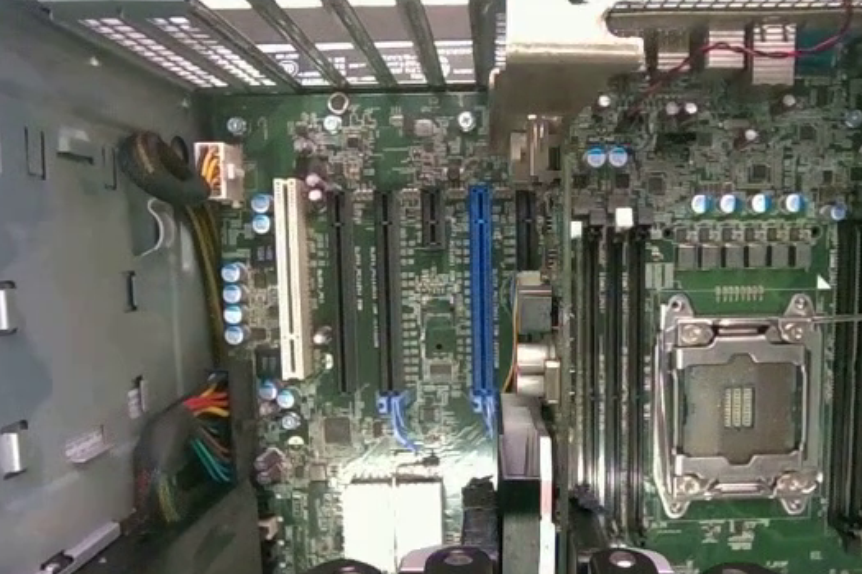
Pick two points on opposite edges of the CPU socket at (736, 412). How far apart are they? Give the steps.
True span ≈ 8.3 cm
Edge pixels: (735, 496), (738, 316)
Span in the image = sqrt((738 - 735)^2 + (496 - 316)^2) = 180 px
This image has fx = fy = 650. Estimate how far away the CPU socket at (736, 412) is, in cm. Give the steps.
Depth = focal length * true span / span in the image = 650 * 8.3 / 180 = 30.0 cm
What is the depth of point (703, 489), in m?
0.294
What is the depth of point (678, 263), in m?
0.282
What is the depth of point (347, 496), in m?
0.292
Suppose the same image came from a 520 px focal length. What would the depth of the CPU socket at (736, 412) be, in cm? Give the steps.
Depth = focal length * true span / span in the image = 520 * 8.3 / 180 = 24.0 cm
